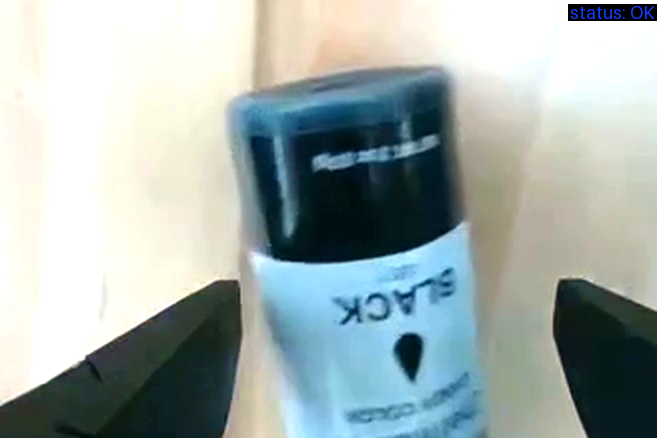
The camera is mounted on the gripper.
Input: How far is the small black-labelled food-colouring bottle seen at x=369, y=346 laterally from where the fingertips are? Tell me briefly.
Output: It's 0.006 m to the left.
